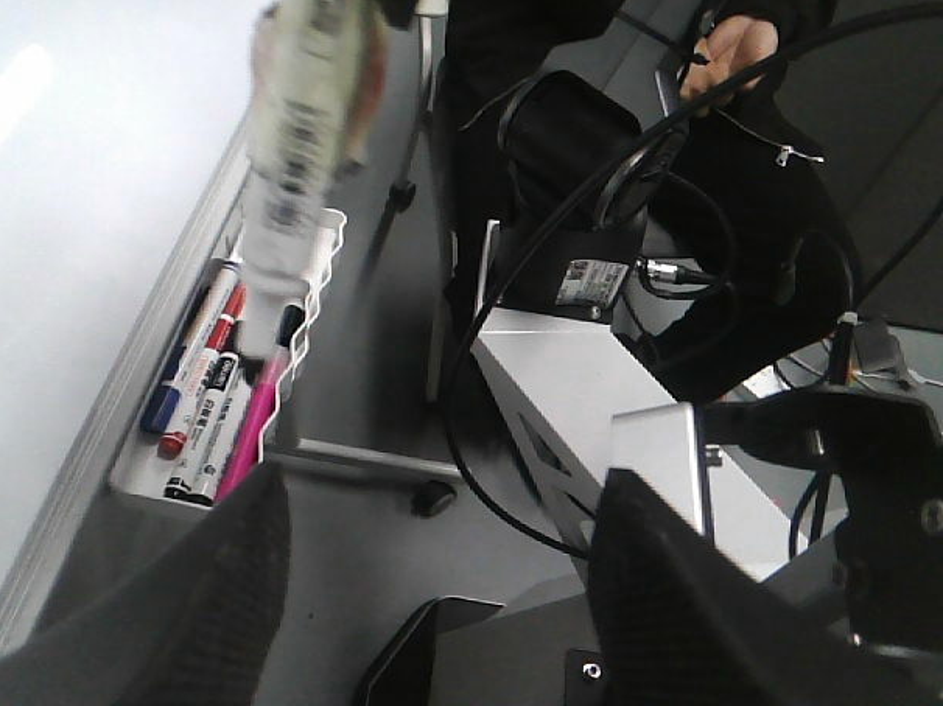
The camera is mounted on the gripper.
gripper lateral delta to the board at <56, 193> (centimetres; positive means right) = -17.4
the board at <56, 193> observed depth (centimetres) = 35.3
